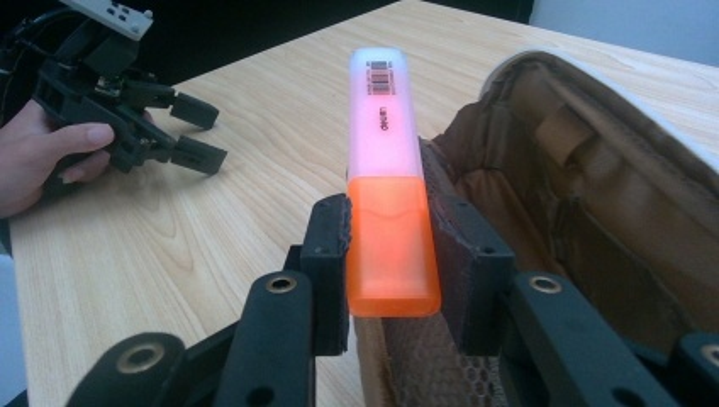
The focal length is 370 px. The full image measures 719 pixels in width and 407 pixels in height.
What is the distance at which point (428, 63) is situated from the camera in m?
0.434

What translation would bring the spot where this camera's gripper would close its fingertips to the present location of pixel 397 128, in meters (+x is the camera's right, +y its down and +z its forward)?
(0.005, -0.032, 0.015)

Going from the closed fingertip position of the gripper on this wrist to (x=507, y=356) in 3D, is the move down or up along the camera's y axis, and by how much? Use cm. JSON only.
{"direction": "down", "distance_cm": 2.4}

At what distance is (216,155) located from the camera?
0.303 meters

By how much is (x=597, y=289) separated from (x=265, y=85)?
389 mm

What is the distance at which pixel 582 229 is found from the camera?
169mm

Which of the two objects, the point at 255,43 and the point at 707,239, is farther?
the point at 255,43

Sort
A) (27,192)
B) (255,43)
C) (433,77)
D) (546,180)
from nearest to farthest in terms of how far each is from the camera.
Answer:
(546,180) < (27,192) < (433,77) < (255,43)

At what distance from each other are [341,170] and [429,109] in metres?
0.119

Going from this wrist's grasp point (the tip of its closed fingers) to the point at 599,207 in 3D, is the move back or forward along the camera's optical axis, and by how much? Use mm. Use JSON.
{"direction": "forward", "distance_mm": 43}

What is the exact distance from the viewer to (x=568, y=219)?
7.00 inches

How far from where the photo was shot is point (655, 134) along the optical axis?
12.3 cm

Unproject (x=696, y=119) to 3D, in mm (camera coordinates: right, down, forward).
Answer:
(285, -71, 309)

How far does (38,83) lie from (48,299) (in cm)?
14.7

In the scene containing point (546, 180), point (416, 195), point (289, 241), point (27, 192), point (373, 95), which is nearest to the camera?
point (416, 195)

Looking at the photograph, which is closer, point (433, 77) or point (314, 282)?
point (314, 282)

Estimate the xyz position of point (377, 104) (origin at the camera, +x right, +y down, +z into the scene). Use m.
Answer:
(0.007, -0.037, 0.138)

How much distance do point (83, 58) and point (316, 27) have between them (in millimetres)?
431

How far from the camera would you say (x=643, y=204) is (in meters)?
0.133

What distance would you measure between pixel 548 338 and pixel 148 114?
378 millimetres

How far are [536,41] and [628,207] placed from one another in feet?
1.281

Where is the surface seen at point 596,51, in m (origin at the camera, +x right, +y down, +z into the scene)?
(0.271, -0.173, 0.417)

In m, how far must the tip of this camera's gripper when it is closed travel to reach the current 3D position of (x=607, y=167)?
0.099

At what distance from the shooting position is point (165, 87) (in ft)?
1.130

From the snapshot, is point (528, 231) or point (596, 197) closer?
point (596, 197)

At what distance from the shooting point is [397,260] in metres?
0.089

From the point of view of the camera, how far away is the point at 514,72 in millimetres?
208
